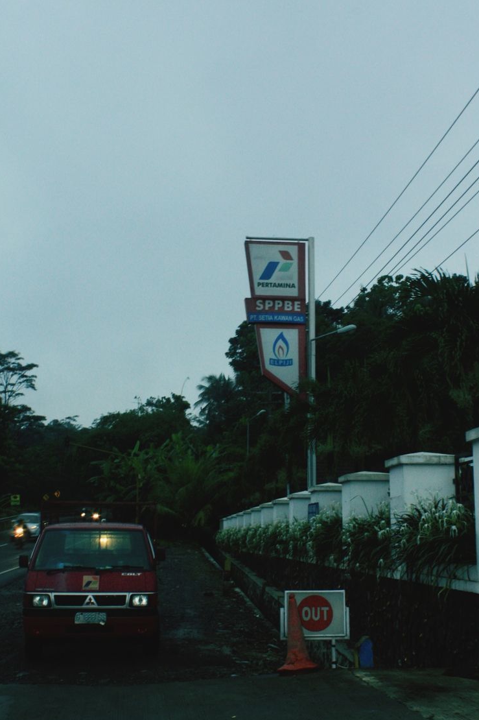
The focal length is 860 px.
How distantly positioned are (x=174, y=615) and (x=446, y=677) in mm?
8610

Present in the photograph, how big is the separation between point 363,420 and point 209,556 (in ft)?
75.7

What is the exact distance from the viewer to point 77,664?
33.1 feet

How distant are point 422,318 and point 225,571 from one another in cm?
1146

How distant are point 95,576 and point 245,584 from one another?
30.7 ft

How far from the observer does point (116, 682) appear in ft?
29.2

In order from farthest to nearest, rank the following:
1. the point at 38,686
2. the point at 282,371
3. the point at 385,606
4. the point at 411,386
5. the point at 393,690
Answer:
the point at 282,371, the point at 411,386, the point at 385,606, the point at 38,686, the point at 393,690

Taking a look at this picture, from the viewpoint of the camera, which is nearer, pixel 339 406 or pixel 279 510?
pixel 339 406

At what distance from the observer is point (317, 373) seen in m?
47.4

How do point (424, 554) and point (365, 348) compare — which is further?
point (365, 348)

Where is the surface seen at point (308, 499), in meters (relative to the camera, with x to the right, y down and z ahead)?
(1.27, 2.58, 16.01)

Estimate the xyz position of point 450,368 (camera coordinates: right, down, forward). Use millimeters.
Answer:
(2707, 112, 11037)

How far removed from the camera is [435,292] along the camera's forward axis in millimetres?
11604

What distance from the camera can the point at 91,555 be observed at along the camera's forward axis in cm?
1095

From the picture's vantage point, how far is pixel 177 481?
45849 millimetres

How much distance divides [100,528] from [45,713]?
492 cm

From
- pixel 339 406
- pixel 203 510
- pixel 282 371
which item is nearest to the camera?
pixel 339 406

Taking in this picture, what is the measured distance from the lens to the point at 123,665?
32.7 feet

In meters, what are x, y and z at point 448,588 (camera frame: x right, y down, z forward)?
(1.80, 1.97, 7.42)

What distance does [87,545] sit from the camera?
438 inches

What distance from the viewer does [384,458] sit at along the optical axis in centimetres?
2872

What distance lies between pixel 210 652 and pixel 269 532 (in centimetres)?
826

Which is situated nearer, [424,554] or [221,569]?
[424,554]
